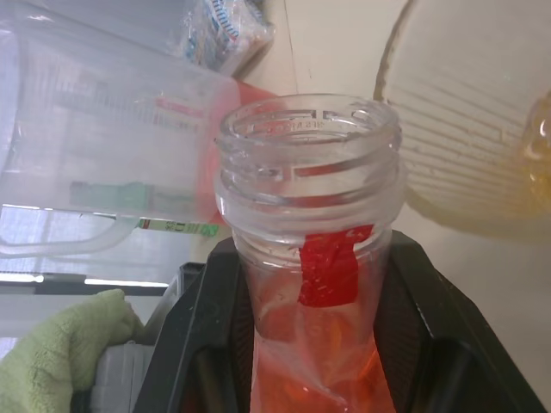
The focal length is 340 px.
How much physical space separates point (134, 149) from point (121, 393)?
18.2cm

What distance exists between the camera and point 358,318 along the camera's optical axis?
0.235 feet

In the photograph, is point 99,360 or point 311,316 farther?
point 99,360

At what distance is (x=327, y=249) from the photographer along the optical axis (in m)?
0.062

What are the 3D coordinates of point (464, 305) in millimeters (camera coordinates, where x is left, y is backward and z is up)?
(-34, -61, -18)

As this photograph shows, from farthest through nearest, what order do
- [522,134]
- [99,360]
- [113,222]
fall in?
1. [113,222]
2. [99,360]
3. [522,134]

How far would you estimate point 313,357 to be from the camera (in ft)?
0.249

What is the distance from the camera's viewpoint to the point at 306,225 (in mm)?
60

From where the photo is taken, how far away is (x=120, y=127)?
0.890 feet

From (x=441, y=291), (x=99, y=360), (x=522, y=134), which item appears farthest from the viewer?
(x=99, y=360)

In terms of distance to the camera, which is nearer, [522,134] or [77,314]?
[522,134]

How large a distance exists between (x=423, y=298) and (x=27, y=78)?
29.8cm

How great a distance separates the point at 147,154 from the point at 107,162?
0.032m

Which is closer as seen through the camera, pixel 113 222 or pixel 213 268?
pixel 213 268

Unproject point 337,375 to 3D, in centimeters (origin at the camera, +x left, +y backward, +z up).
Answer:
(-1.5, -7.9, -4.0)

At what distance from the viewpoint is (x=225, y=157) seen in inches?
2.51

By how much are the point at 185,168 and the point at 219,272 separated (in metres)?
0.241

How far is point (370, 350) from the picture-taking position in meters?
0.080

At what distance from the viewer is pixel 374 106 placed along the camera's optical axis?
0.075m

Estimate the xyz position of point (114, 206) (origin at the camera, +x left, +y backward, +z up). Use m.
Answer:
(0.145, -0.303, -0.001)

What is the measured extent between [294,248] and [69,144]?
0.264m

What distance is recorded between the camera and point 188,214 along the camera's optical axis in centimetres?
33.0

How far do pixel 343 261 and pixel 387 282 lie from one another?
0.015m
